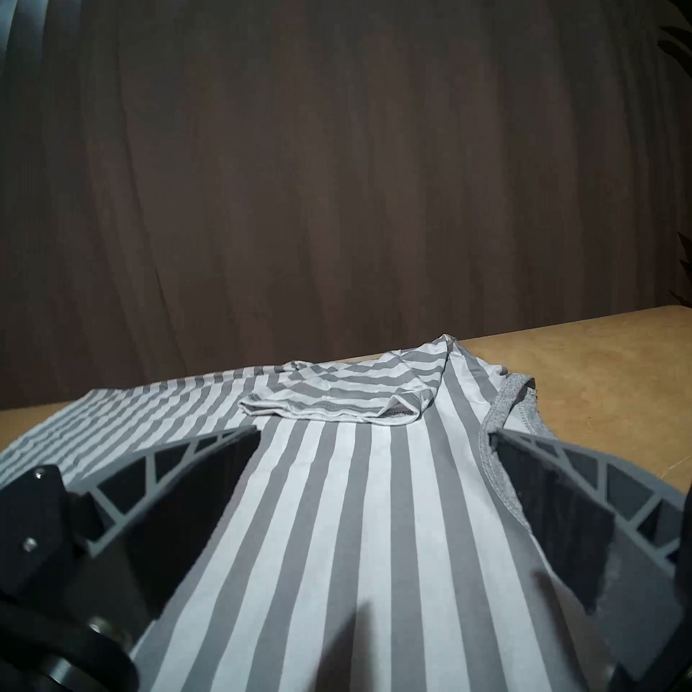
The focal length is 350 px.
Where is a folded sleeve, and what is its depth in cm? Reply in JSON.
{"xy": [352, 390], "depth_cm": 37.4}
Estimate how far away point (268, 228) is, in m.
0.94
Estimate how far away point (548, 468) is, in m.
0.08
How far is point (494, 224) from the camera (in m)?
0.92
